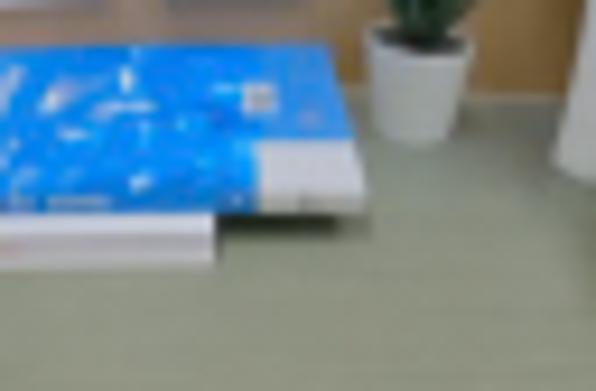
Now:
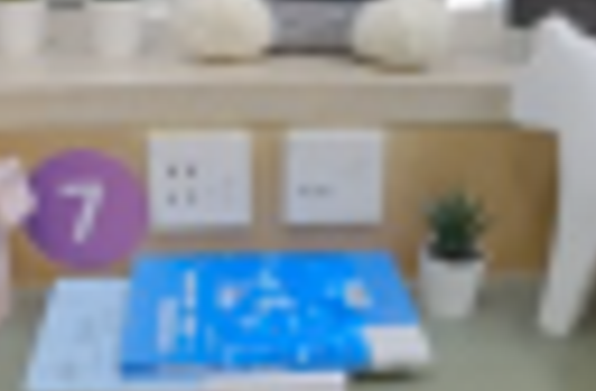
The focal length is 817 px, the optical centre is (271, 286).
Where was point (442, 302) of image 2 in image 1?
[400, 120]
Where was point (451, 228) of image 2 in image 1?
[415, 0]
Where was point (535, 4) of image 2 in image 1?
out of view
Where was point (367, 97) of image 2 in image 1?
out of view
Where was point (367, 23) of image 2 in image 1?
out of view
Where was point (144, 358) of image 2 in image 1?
out of view
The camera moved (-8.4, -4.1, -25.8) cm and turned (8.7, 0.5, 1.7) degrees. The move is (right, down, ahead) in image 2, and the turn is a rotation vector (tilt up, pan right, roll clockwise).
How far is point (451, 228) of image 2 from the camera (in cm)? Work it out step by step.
Same point in image 1: (415, 0)
Lens distortion: too large to triangulate
Depth ≈ 69.3 cm
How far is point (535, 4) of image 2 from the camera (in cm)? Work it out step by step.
Same point in image 1: out of view, so can't triangulate
Depth ≈ 72.0 cm
